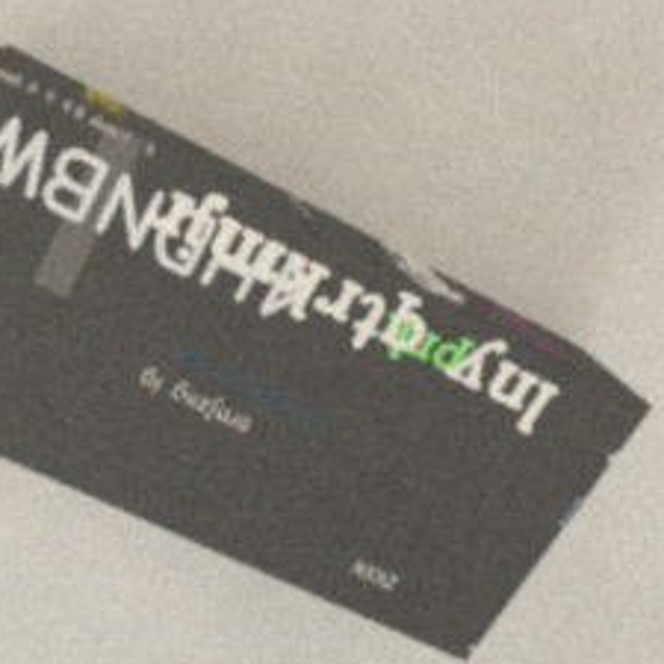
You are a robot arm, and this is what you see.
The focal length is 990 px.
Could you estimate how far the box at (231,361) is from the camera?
16.7 centimetres
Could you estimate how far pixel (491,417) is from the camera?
17.8 centimetres
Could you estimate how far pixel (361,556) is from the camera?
18.3 centimetres
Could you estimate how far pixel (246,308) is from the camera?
16.4 centimetres
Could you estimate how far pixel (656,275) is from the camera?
21.2 centimetres
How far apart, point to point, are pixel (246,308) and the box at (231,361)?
1.0 centimetres
